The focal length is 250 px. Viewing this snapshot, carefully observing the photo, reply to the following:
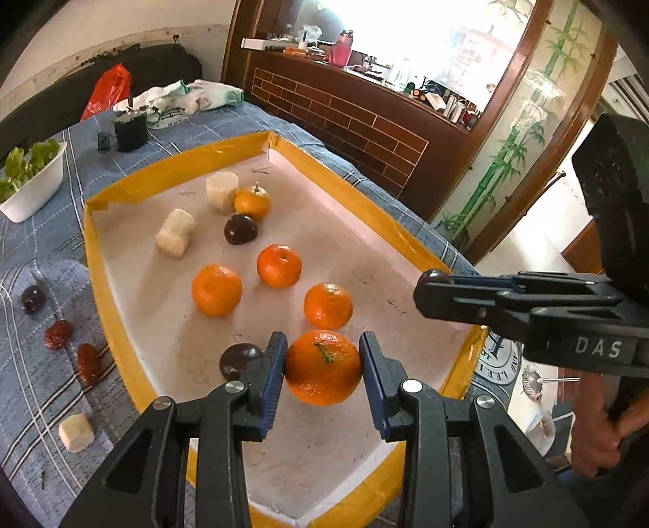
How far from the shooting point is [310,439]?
0.138 meters

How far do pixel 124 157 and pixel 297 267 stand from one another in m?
0.326

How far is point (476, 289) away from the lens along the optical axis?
0.105 meters

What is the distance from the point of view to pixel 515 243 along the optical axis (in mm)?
1371

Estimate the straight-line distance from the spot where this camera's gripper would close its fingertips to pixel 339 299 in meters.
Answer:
0.048

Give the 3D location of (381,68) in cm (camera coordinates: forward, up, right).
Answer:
(78.5, 88.6, 24.7)

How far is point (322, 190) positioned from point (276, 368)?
0.690 feet

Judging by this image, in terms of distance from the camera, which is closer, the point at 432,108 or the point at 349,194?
the point at 349,194

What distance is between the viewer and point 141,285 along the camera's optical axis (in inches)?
6.46

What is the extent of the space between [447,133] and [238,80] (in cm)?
122.3

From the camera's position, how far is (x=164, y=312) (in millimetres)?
159

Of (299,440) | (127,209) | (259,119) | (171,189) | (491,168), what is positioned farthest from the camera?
(491,168)

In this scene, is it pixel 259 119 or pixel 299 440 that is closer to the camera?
pixel 299 440

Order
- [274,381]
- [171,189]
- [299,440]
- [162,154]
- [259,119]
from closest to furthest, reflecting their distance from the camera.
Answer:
[274,381] → [299,440] → [171,189] → [162,154] → [259,119]

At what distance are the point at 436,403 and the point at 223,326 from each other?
149 mm

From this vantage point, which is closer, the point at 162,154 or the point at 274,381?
the point at 274,381

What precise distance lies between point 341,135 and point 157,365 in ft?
3.152

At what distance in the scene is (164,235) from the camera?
16.7cm

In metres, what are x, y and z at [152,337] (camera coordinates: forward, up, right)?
(0.146, -0.046, -0.124)

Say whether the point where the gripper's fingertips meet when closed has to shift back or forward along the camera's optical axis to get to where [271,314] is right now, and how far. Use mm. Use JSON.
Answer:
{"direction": "forward", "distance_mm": 52}

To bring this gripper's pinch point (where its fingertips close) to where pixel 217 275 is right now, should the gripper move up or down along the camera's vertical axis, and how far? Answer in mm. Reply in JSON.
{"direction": "up", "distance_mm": 33}

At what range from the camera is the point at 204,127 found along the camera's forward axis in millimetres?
325

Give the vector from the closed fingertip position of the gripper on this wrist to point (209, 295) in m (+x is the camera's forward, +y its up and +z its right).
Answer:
(0.022, 0.020, -0.075)

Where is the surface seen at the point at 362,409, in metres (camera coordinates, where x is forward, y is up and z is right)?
(0.156, -0.096, 0.027)

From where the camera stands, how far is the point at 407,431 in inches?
2.54

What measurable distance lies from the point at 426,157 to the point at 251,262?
2.597 ft

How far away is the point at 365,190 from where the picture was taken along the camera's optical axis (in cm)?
30.7
